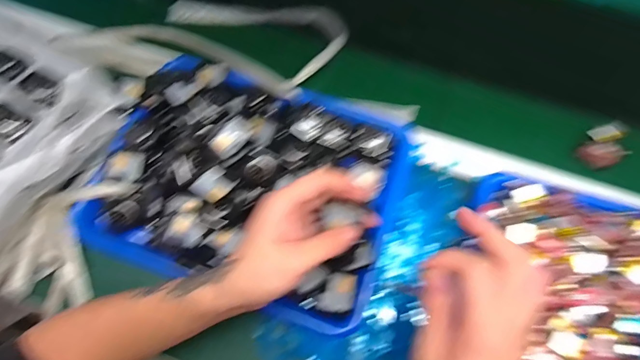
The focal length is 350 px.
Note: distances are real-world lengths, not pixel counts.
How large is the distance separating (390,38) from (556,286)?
0.485 meters

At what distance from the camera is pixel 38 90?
1.237ft

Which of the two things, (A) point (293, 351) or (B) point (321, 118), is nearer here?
(A) point (293, 351)

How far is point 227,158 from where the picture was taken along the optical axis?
381 millimetres

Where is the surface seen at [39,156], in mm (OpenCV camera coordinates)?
(-289, -24, 364)

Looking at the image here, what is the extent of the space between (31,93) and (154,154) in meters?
0.137

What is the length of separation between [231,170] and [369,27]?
0.399 meters

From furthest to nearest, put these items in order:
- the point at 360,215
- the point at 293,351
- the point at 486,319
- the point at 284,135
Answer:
the point at 284,135, the point at 293,351, the point at 360,215, the point at 486,319

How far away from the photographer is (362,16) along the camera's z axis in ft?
2.010

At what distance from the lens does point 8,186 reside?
34.1 cm

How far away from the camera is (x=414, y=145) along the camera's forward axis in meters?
0.439

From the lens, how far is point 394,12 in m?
0.618

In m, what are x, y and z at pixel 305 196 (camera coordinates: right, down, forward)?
(-0.012, 0.013, 0.283)

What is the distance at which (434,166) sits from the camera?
0.429m

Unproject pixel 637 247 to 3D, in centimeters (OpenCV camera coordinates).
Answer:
(28.7, 6.1, 31.9)

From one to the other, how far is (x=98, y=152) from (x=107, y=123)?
0.039m

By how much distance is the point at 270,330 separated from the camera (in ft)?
1.185

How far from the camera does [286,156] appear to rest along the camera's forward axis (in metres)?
0.395

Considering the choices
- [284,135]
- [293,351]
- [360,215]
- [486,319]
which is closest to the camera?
[486,319]

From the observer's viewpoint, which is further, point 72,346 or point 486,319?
point 72,346

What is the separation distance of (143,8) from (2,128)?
34.42 inches

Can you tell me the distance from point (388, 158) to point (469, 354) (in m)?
0.239

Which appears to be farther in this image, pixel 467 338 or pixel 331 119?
pixel 331 119
